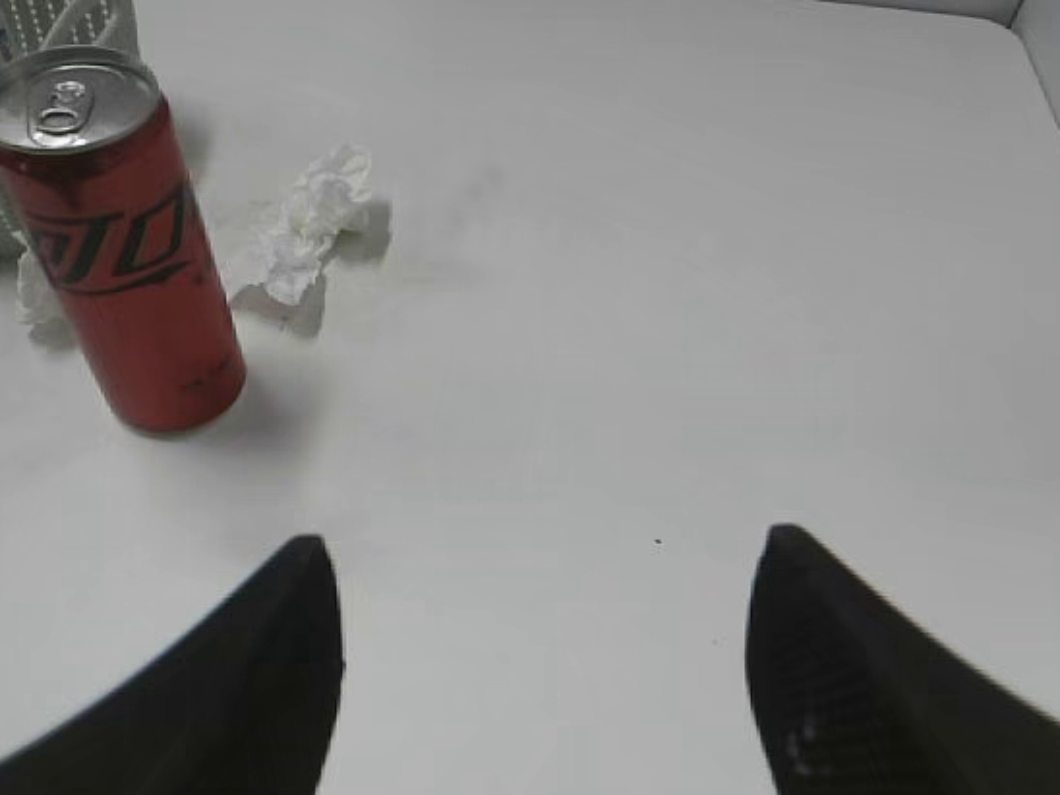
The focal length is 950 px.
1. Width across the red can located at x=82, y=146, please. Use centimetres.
Approximately 5.0cm.
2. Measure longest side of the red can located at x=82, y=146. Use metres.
About 0.141m, I think.
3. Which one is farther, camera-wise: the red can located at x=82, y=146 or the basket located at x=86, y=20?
The basket is farther.
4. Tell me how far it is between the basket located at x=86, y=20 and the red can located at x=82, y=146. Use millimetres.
234mm or so.
